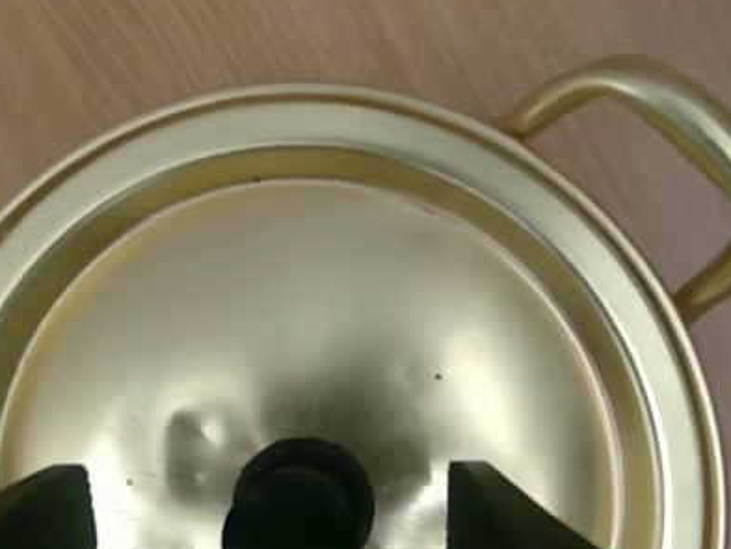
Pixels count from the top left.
Point (19, 263) appears at a camera distance of fifteen centimetres.
From where the picture was taken, point (369, 267) is about fifteen centimetres away.
In this image, the depth of point (198, 131) is roughly fifteen centimetres.
distance from point (605, 54) to point (198, 131) is roughly thirteen centimetres
The Euclidean distance from point (287, 192) to point (19, 263) measures six centimetres.
A straight line from point (709, 522) to point (679, 252) would be ten centimetres long.
